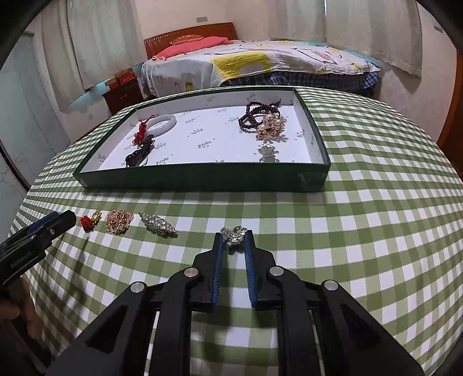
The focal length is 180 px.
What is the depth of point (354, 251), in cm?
11.2
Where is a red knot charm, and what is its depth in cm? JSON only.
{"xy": [86, 221], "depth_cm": 15.2}
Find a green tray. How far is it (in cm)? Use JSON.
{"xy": [202, 180], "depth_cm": 16.0}
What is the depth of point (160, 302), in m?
0.064
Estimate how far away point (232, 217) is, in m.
0.150
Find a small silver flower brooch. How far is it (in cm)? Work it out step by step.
Location: (235, 235)
Endpoints: (233, 227), (234, 245)
Size in pixels = sqrt((234 - 233)**2 + (245 - 227)**2) = 18 px
Real size ~ 1.4 cm
Distance = focal length * real size / size in pixels = 180 * 1.4 / 18 = 14.0 cm
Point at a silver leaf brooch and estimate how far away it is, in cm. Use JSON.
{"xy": [157, 227], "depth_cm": 14.2}
